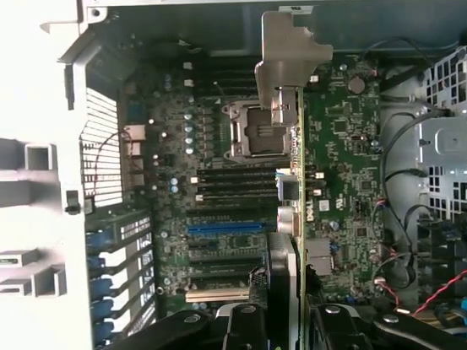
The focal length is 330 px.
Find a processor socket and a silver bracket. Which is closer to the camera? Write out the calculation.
Processor socket: at (257, 142), depth ≈ 40.4 cm
Silver bracket: at (451, 141), depth ≈ 33.4 cm
Compare the depths: 33.4 < 40.4
Answer: silver bracket
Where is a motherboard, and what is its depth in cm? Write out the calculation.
Position in the image: (214, 155)
Endpoints: (139, 189), (377, 173)
Span in pixels = √((377 − 139)² + (189 − 173)²) = 239 px
Real span ≈ 29.1 cm
Distance = focal length × real span ÷ span in pixels = 330 × 29.1 ÷ 239 = 40.2 cm
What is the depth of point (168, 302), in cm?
41.1
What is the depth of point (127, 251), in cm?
32.8
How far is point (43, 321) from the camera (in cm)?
42.2
